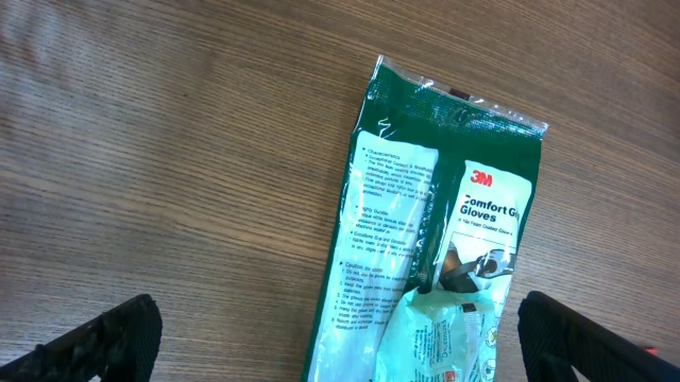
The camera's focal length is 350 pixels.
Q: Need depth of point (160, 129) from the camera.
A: Roughly 0.184 m.
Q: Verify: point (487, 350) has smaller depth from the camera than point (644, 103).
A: Yes.
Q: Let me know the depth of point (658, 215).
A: Roughly 0.282 m.
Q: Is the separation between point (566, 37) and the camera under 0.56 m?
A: Yes.
